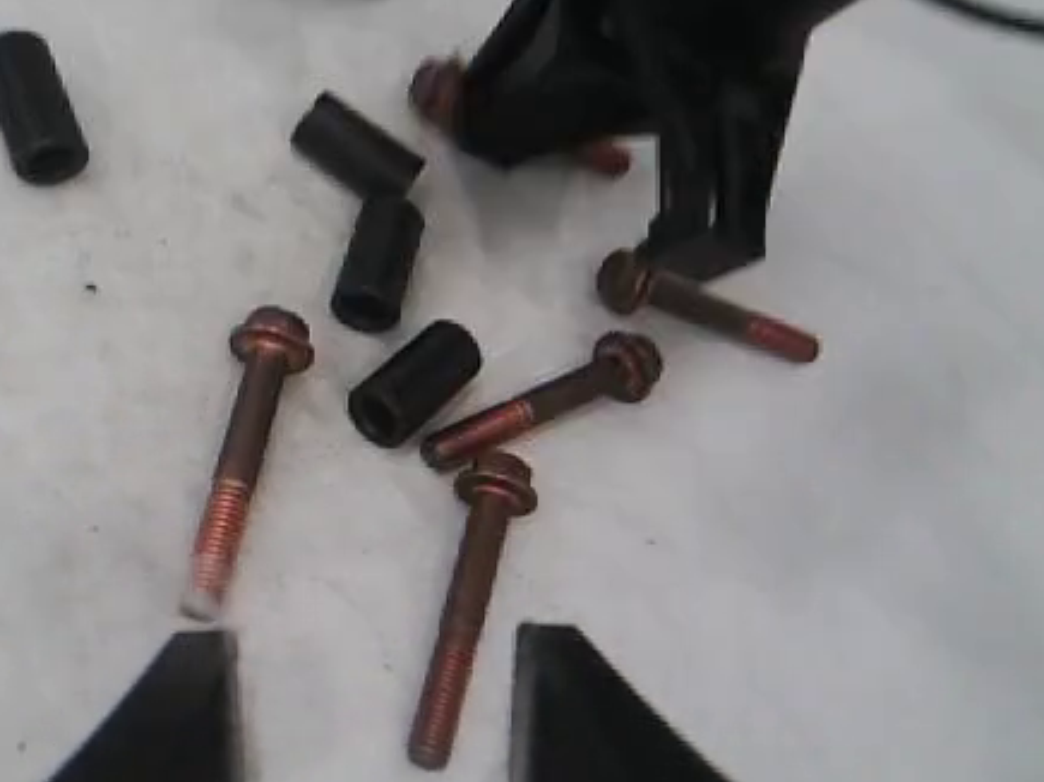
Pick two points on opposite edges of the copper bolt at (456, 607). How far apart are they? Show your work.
Physical size: about 6.8 cm
Edges: (408, 750), (508, 457)
Size in the image = sqrt((508 - 408)^2 + (750 - 457)^2) = 310 px
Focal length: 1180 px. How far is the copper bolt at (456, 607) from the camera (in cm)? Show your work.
Distance from the camera = focal length * physical size / size in the image = 1180 * 6.8 / 310 = 25.9 cm
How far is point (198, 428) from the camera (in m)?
0.26
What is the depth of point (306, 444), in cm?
26.4
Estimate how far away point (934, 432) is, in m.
0.34
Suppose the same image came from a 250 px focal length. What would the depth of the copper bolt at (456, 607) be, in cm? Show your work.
Distance from the camera = focal length * physical size / size in the image = 250 * 6.8 / 310 = 5.5 cm
